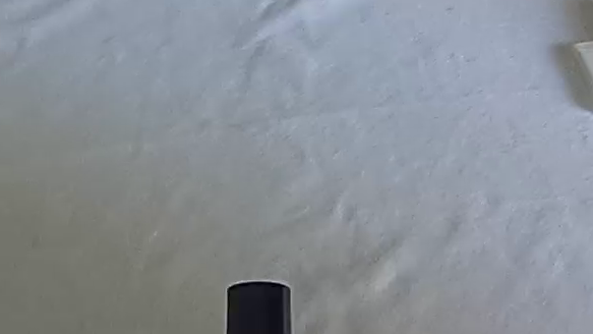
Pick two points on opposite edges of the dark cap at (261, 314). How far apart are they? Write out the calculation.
Real span: about 1.2 cm
Opposite edges: (227, 314), (290, 314)
Span in the image = 290 - 227 = 63 px
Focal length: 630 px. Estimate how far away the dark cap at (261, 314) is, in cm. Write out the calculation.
Depth = focal length * real span / span in the image = 630 * 1.2 / 63 = 12.0 cm
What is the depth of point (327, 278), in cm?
24.8
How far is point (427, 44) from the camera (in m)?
0.29
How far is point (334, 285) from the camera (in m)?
0.25
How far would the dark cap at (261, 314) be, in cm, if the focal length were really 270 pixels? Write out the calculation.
Depth = focal length * real span / span in the image = 270 * 1.2 / 63 = 5.1 cm
